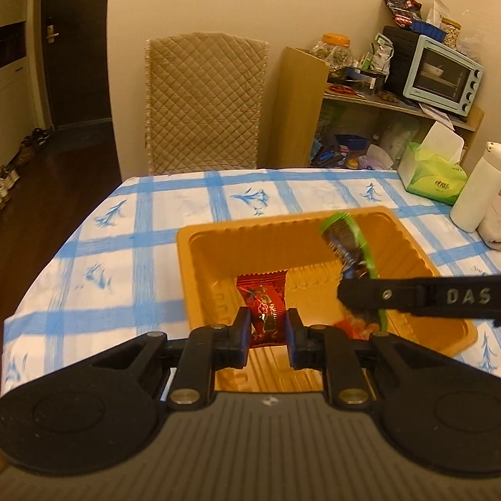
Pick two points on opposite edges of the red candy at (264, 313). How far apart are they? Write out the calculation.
Actual span ≈ 4.1 cm
Edges: (261, 274), (268, 345)
Apparent span = √((268 − 261)² + (345 − 274)²) = 71 px
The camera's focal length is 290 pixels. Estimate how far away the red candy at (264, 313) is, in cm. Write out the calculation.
Depth = focal length × actual span ÷ apparent span = 290 × 4.1 ÷ 71 = 16.7 cm
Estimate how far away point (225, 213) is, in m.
0.42
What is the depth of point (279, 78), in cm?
110.6
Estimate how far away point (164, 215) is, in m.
0.39
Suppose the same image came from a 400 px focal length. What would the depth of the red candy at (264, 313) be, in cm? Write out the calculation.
Depth = focal length × actual span ÷ apparent span = 400 × 4.1 ÷ 71 = 23.1 cm
